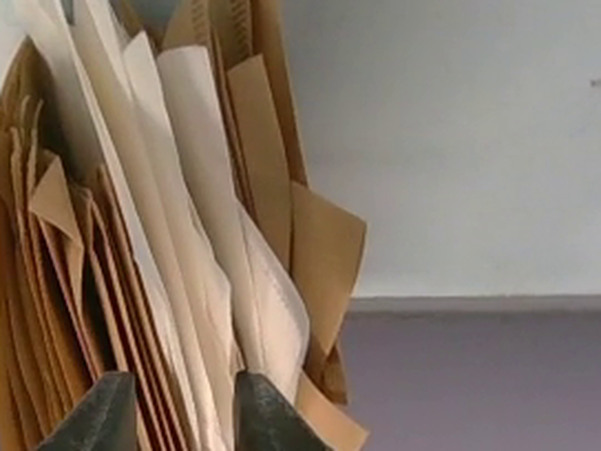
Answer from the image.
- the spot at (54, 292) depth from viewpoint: 19.0 centimetres.
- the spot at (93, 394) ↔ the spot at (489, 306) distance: 31.8 centimetres.
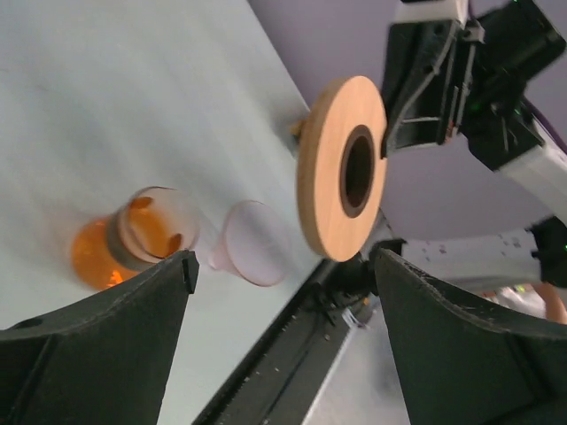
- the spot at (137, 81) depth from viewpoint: 50.9 centimetres.
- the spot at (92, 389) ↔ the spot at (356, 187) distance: 20.5 centimetres.
